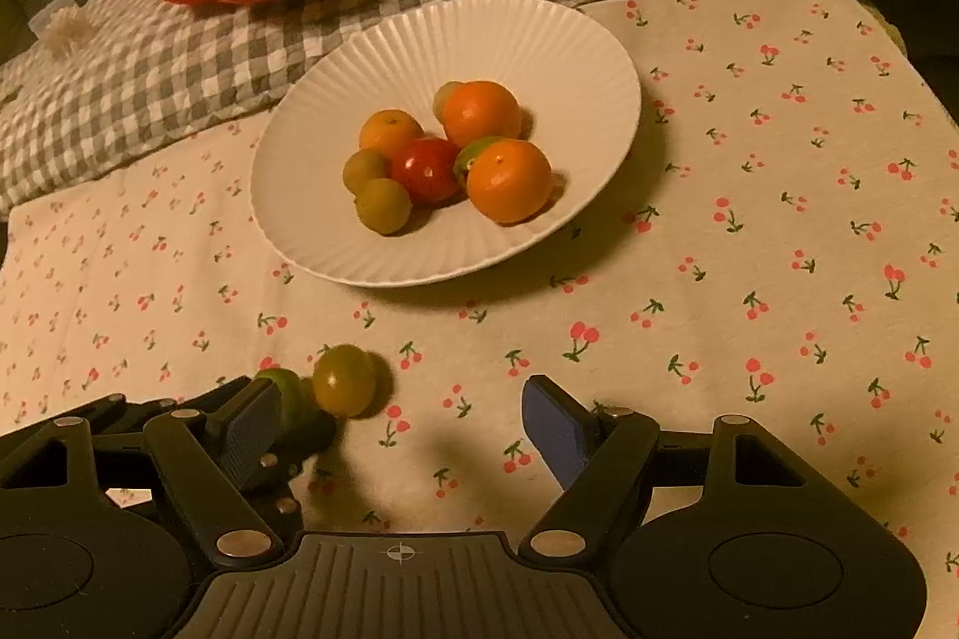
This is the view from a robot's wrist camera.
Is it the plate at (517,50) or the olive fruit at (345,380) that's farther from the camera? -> the plate
